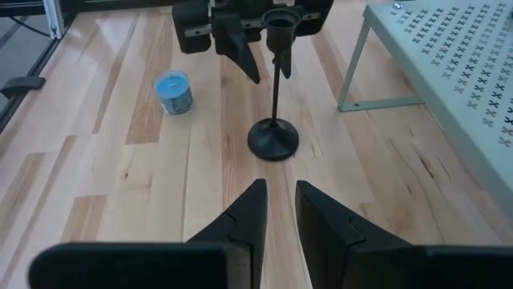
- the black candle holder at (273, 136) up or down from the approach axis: down
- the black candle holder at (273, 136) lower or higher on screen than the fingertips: higher
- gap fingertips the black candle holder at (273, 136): 230 mm
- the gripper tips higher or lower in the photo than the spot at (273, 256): higher
